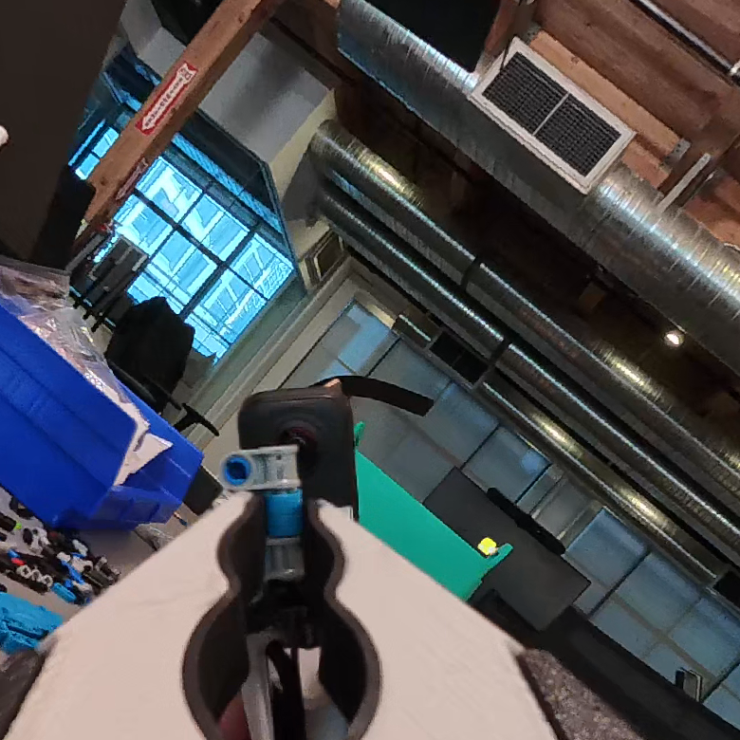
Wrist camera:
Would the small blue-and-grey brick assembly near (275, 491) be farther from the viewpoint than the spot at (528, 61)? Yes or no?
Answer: no
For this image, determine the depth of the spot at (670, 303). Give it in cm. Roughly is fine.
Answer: It's roughly 402cm from the lens.
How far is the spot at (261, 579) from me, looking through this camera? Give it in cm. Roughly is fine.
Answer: It's about 12cm away.
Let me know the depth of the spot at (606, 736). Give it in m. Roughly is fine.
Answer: I'd estimate 0.08m.
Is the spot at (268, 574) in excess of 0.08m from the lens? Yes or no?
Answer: yes
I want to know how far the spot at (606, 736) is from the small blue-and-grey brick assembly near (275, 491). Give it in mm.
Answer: I'd say 71mm.
